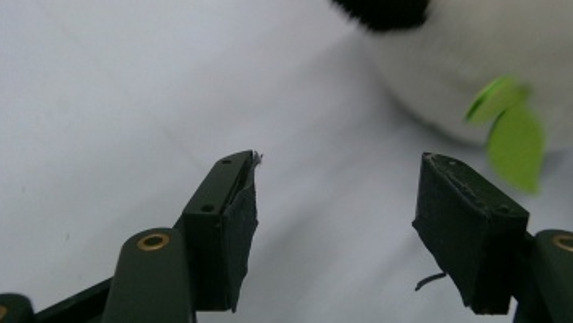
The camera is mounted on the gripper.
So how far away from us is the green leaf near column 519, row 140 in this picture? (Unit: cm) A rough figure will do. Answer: 13 cm
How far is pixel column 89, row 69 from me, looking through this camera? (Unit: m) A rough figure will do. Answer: 0.18 m
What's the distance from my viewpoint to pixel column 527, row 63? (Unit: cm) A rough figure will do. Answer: 11 cm
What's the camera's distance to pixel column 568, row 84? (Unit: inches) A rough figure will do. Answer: 4 in
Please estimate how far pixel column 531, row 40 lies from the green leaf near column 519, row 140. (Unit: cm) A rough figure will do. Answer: 4 cm
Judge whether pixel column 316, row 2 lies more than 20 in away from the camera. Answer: no
